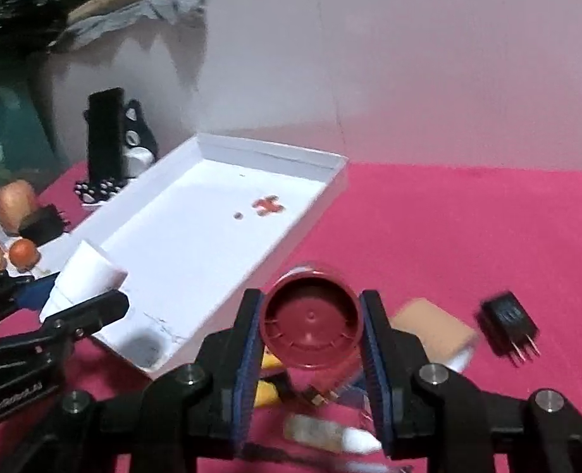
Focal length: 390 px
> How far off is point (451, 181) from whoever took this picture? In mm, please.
Looks like 405 millimetres.
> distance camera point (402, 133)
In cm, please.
I'd estimate 42.7 centimetres.
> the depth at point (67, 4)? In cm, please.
Approximately 51.1 centimetres.
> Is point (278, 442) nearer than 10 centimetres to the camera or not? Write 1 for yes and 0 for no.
0
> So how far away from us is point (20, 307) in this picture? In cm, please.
Somewhere near 20.0 centimetres.
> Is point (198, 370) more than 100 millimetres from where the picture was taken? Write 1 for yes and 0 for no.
0
